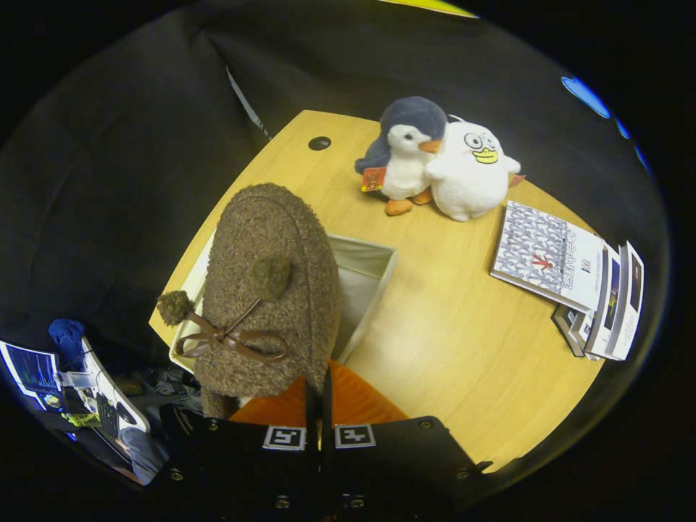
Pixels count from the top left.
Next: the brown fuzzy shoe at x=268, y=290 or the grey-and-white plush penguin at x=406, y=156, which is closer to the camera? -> brown fuzzy shoe
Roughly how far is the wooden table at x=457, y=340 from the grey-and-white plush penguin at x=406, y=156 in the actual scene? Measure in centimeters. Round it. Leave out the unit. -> 34
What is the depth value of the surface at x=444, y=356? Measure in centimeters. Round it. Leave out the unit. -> 35
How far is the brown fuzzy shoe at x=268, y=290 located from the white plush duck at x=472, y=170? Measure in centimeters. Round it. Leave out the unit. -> 35
